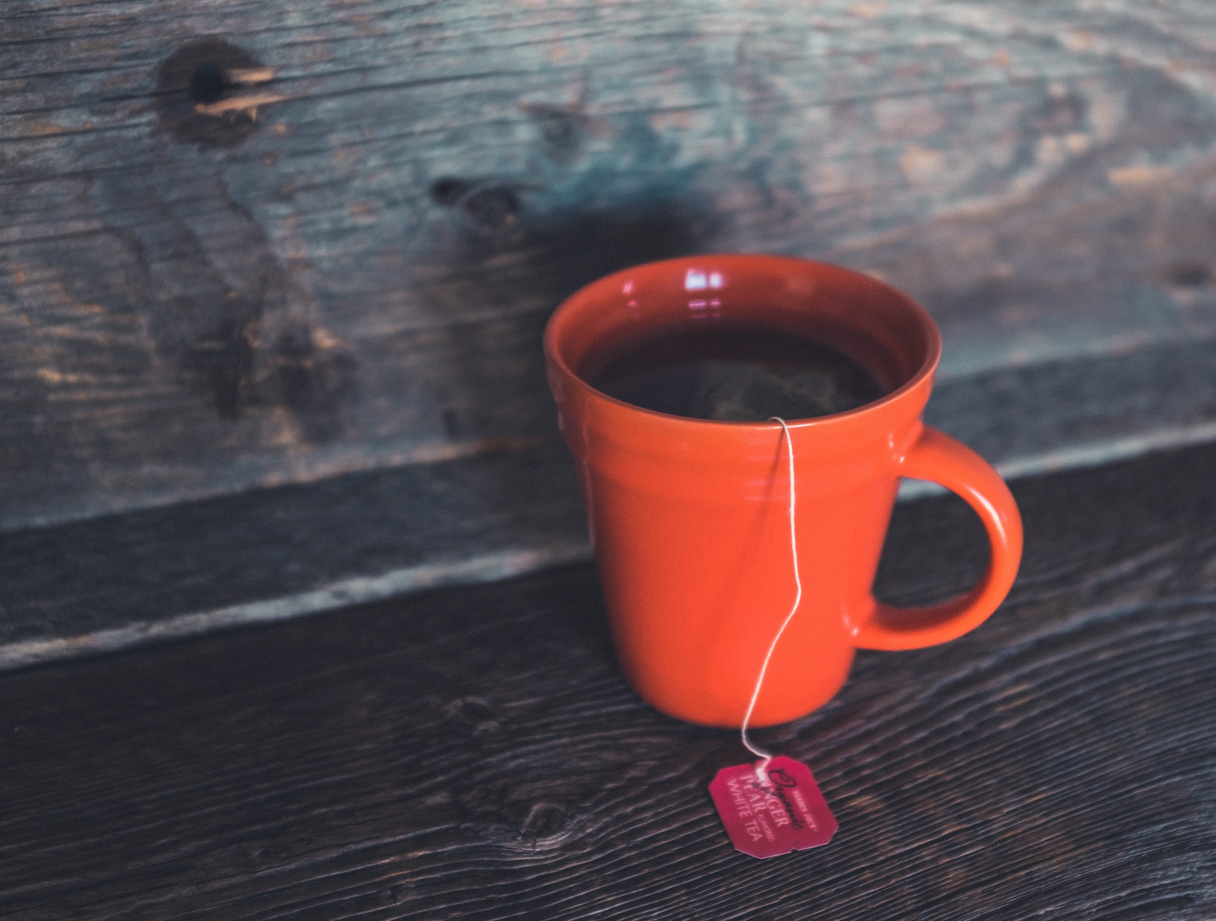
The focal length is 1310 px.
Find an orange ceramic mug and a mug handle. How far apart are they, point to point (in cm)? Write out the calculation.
Orange ceramic mug: at (738, 492), depth ~ 28.0 cm
Mug handle: at (1001, 540), depth ~ 29.4 cm
Difference across the image ~ 6.2 cm
Depth difference = 29.4 - 28.0 = 1.4 cm
Total distance = sqrt(difference across the image**2 + depth difference**2) = sqrt(6.2**2 + 1.4**2) = 6.4 cm
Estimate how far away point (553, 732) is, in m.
0.33
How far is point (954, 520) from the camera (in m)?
0.40
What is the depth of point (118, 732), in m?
0.33
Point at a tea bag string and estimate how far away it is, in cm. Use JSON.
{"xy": [790, 610], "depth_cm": 30.0}
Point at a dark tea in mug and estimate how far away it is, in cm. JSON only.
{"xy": [733, 374], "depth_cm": 31.7}
